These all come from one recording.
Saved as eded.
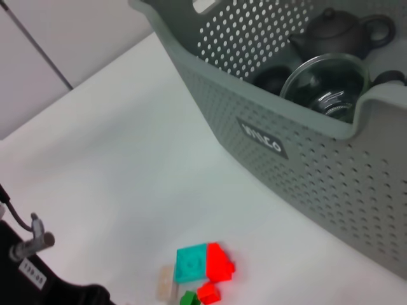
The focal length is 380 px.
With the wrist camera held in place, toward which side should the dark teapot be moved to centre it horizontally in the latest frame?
left
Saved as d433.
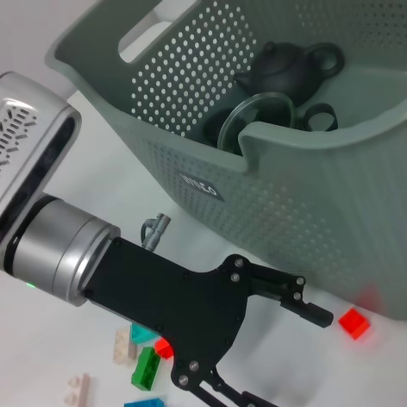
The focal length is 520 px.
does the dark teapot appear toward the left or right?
right
